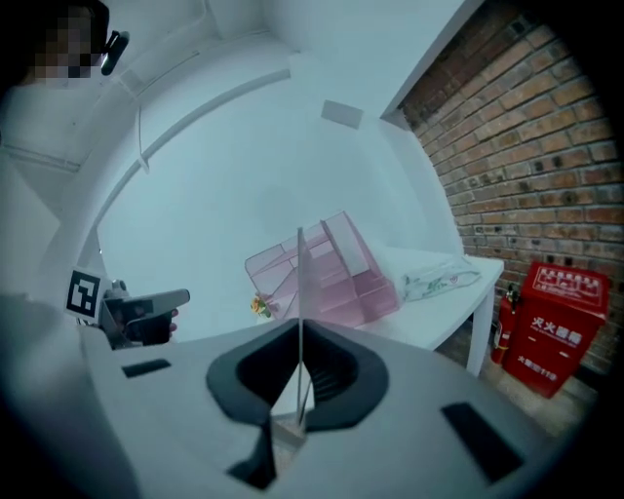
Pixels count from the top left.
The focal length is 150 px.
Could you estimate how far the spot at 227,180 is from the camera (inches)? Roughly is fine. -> 29
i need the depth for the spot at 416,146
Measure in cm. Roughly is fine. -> 58
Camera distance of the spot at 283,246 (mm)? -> 639
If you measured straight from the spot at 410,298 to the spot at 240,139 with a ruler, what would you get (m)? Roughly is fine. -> 1.08
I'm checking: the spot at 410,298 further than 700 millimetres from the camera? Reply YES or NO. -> NO
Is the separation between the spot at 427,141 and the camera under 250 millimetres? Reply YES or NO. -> NO
